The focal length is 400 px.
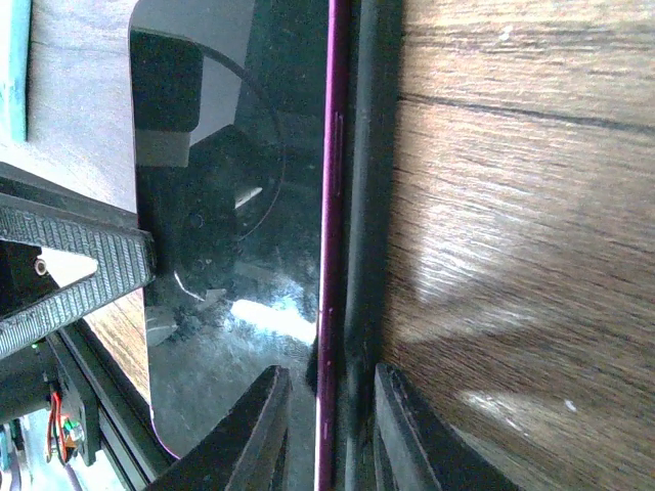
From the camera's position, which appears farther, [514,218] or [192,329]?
[192,329]

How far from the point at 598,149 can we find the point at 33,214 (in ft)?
0.43

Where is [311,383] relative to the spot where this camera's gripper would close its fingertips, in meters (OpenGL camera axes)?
(-0.005, 0.001, -0.003)

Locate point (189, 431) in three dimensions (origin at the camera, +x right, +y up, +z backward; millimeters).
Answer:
(-49, -67, -144)

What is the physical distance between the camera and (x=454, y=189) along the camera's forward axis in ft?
0.26

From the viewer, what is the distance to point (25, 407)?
1.094ft

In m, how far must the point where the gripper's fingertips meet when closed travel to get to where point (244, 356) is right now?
0.03

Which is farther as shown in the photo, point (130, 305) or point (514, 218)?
point (130, 305)

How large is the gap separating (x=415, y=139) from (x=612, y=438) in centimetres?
6.5

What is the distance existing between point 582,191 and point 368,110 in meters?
0.04

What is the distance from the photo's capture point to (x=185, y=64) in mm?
115

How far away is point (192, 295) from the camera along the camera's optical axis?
12.7 cm

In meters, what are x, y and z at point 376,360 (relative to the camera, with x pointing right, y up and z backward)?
(0.012, -0.028, -0.096)

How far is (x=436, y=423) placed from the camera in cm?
6.5

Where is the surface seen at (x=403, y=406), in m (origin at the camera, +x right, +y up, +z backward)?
(0.014, -0.029, -0.071)

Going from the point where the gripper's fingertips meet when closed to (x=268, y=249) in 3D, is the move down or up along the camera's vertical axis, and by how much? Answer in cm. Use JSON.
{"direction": "up", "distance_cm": 3.3}

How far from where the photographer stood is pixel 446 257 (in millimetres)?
83

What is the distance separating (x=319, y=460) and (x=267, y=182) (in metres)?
0.07

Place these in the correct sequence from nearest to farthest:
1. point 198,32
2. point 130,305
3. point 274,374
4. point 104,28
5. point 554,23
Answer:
point 554,23 → point 274,374 → point 198,32 → point 104,28 → point 130,305

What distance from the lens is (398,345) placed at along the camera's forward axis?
0.313 feet

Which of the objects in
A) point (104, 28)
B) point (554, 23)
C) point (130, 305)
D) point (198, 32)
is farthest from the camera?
point (130, 305)

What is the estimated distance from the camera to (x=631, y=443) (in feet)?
0.21

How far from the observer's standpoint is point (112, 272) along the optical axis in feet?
0.39

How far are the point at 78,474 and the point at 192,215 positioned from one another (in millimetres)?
401

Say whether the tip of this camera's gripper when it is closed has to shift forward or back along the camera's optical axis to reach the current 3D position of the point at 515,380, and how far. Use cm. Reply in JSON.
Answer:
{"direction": "back", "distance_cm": 1.8}

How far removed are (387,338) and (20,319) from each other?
105 millimetres
